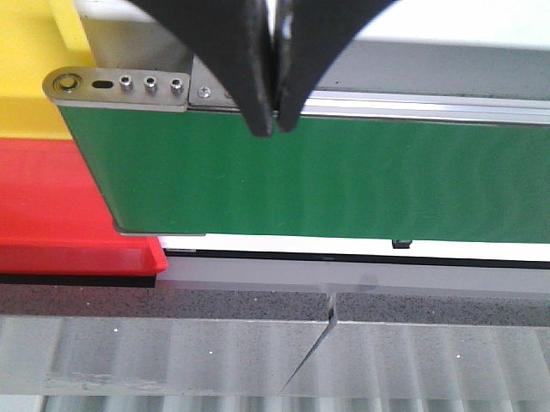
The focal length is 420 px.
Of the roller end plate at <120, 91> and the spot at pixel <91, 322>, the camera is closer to the roller end plate at <120, 91>.
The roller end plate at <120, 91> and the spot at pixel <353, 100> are 136 millimetres apart.
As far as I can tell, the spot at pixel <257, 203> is 331 millimetres from the camera.
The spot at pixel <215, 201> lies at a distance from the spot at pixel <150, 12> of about 269 millimetres.
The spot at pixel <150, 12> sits 62 millimetres from the camera.
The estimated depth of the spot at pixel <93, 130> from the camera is 259 millimetres.
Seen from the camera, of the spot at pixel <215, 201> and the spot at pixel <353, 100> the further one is the spot at pixel <215, 201>.
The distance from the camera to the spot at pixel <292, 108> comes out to 97 millimetres.
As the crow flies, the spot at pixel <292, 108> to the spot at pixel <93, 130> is 200 millimetres.
